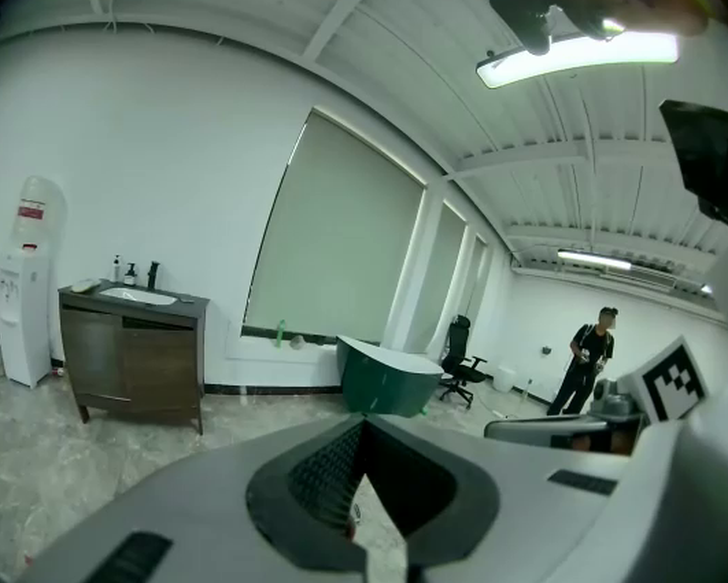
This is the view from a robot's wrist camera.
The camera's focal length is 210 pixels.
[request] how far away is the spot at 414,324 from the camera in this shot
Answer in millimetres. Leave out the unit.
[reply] 2728
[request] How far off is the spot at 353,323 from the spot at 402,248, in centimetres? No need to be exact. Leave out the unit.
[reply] 105
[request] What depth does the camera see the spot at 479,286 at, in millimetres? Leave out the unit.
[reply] 3515
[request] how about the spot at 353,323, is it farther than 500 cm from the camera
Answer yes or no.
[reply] No.
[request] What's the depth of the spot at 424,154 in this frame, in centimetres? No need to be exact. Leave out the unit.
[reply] 222
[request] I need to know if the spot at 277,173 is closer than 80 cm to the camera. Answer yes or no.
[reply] No.
